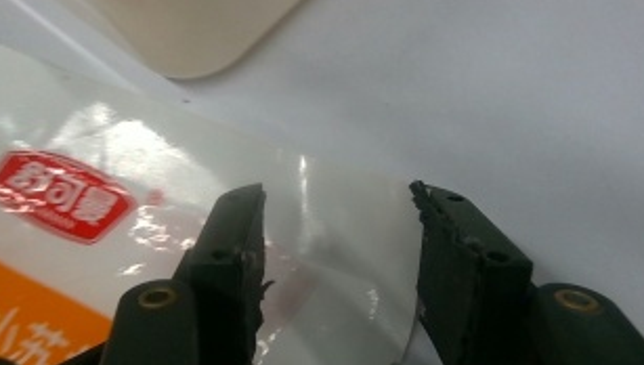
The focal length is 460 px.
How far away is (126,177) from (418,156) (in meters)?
0.083

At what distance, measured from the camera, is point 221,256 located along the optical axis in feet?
0.243

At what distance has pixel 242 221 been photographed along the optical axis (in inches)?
3.30

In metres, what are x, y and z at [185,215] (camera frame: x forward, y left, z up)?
(0.122, 0.037, -0.009)

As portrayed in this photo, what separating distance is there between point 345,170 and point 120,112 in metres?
0.075

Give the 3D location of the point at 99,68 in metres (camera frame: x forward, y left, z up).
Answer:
(0.158, 0.079, 0.040)

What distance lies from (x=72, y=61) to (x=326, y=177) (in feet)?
0.353

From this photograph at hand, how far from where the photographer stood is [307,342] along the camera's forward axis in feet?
0.343

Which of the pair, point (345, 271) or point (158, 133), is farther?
point (158, 133)

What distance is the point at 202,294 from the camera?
7.1cm

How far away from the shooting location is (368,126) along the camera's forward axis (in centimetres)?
13.3

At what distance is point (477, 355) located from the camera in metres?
0.073

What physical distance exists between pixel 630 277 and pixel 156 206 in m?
0.118

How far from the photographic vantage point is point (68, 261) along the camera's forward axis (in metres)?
0.118

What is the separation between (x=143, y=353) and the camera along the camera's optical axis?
56 mm

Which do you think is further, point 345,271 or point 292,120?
point 292,120

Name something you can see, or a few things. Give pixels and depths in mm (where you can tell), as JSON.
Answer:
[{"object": "tray", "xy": [206, 15], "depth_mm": 124}, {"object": "bag", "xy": [164, 267]}]

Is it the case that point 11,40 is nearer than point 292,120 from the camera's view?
No
